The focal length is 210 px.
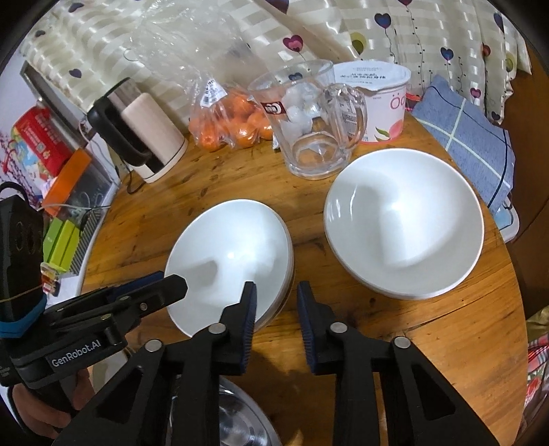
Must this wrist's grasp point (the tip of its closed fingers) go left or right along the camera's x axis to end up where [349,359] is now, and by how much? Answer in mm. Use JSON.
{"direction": "right", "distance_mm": 24}

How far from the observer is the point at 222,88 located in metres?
0.28

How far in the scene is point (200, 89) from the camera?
0.28 m

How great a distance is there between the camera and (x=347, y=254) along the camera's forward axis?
11.7 cm

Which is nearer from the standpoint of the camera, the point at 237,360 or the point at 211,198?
the point at 237,360

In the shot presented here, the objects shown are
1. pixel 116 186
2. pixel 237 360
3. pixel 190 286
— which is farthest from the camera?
pixel 116 186

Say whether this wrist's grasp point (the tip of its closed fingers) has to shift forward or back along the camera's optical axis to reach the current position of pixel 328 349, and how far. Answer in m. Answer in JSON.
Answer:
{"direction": "back", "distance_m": 0.059}

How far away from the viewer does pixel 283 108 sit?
6.22 inches

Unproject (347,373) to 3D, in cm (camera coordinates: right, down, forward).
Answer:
(2.3, 4.4, 5.3)

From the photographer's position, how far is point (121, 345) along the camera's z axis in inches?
2.92

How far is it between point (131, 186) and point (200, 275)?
1.616 feet

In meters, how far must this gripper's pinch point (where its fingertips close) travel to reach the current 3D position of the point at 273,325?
0.06

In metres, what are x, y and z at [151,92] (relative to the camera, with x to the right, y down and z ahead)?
(-0.292, -0.333, 0.354)

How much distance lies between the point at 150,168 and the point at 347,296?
44.9 cm

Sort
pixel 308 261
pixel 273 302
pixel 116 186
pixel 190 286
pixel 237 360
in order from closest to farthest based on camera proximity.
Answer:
pixel 237 360 → pixel 273 302 → pixel 190 286 → pixel 308 261 → pixel 116 186

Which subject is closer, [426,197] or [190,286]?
[426,197]

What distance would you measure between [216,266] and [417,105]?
0.61 metres

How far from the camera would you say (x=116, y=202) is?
488 millimetres

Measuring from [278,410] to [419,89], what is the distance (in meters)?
0.81

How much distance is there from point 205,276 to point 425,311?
0.18 m

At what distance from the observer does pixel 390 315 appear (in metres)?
0.14

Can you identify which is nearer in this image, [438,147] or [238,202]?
[238,202]

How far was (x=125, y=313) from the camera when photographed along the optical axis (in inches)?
3.72

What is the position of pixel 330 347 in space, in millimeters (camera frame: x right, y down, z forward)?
(22, 44, 71)

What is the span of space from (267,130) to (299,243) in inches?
7.52

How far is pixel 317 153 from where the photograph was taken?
0.679ft

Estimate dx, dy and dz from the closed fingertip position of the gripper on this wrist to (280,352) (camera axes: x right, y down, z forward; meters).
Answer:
(0.004, 0.062, 0.025)
